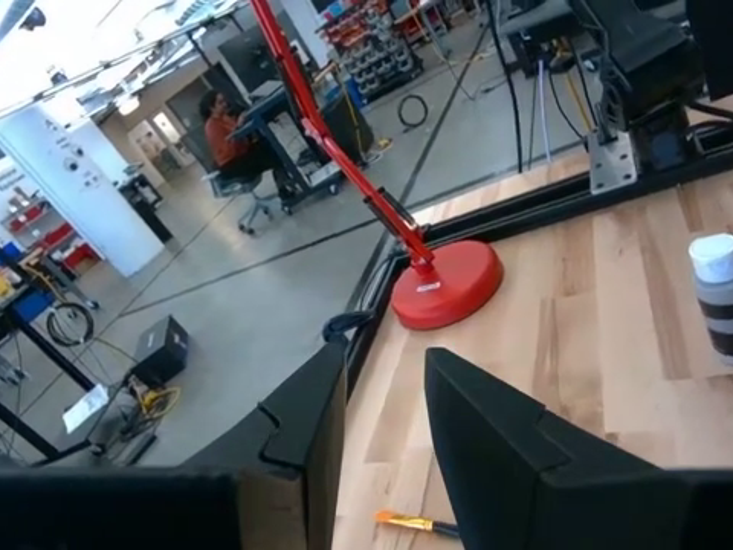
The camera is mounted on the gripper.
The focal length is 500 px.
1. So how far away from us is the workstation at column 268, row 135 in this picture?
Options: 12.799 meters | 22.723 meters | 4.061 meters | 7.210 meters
4.061 meters
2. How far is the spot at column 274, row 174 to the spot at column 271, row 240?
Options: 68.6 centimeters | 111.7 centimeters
68.6 centimeters
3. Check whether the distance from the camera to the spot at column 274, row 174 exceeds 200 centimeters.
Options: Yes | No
Yes
